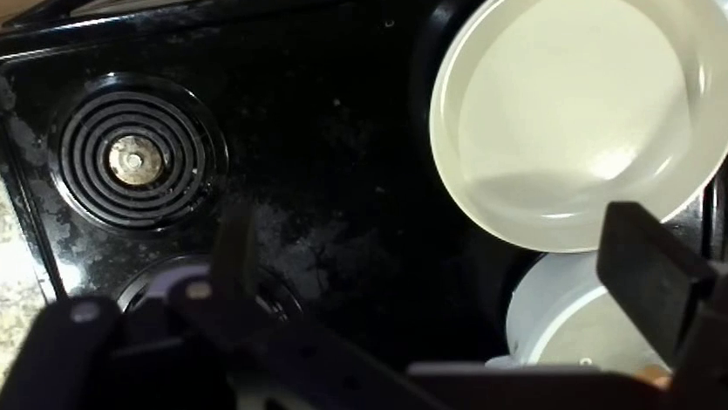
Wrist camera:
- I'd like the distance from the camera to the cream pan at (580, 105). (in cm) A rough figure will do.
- Approximately 68 centimeters.
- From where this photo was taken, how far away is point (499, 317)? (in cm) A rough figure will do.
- 79 centimeters, roughly.
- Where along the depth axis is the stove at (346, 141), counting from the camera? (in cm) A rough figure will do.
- About 68 centimeters.
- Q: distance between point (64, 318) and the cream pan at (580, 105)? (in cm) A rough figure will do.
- My estimate is 65 centimeters.
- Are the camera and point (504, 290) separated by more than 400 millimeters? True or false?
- true
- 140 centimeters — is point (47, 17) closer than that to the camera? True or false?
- true
